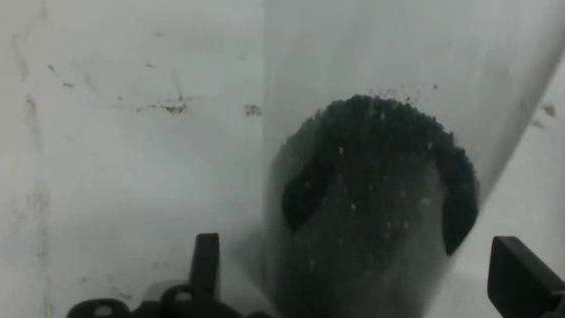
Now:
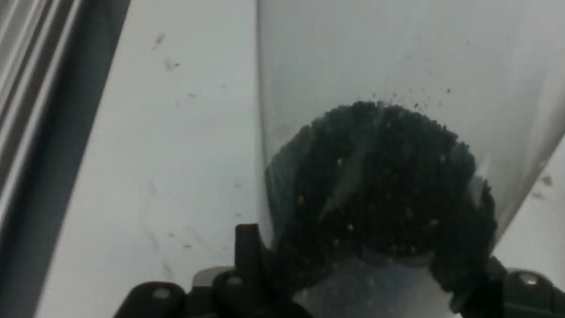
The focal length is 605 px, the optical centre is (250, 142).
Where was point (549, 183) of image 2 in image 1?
[551, 112]
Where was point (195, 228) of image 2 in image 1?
[86, 67]
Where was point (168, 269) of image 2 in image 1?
[33, 105]
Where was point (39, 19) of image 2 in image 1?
out of view
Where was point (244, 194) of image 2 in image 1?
[164, 44]
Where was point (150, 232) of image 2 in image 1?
[22, 58]
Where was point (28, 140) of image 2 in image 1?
out of view
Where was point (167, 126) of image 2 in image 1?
out of view
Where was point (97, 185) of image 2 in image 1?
out of view
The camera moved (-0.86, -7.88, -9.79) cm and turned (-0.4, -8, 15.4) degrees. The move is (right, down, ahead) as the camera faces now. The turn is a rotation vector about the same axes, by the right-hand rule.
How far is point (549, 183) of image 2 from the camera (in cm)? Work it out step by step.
Match in image 1: (551, 112)
Lens distortion: small
Without the rotation = (551, 112) rotated by (0.4, 8, -15.4) degrees = (643, 8)
Disparity in y = 8 - 183 = -175 px
Pixels from centre = 8 - 142 = -134 px
Depth = (focal length · move down - pixels from centre · move ahead) / disparity = (605 · (-7.88) - (-134) · (-9.79)) / (-175) = (-4767.4 - 1311.86) / (-175) = -6079.26 / (-175) = 34.7 cm
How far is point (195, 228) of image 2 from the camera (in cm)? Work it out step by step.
Match in image 1: (86, 67)
Lens distortion: small
Without the rotation = (86, 67) rotated by (0.4, 8, -15.4) degrees = (159, 99)
Disparity in y = 99 - 228 = -129 px
Pixels from centre = 99 - 142 = -43 px
Depth = (focal length · move down - pixels from centre · move ahead) / disparity = (605 · (-7.88) - (-43) · (-9.79)) / (-129) = (-4767.4 - 420.97) / (-129) = -5188.37 / (-129) = 40.2 cm
